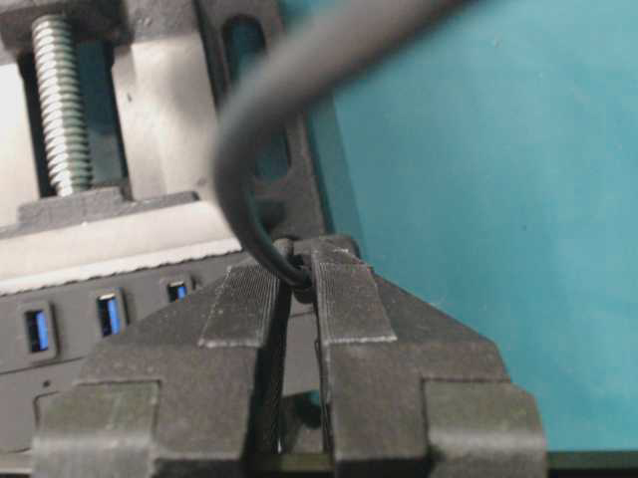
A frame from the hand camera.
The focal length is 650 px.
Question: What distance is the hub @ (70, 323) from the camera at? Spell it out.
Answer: twenty centimetres

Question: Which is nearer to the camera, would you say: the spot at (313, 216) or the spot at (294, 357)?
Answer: the spot at (294, 357)

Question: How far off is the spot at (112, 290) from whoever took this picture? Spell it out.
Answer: twenty centimetres

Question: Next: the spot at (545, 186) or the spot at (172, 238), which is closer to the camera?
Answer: the spot at (172, 238)

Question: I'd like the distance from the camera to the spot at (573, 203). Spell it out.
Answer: twenty-seven centimetres

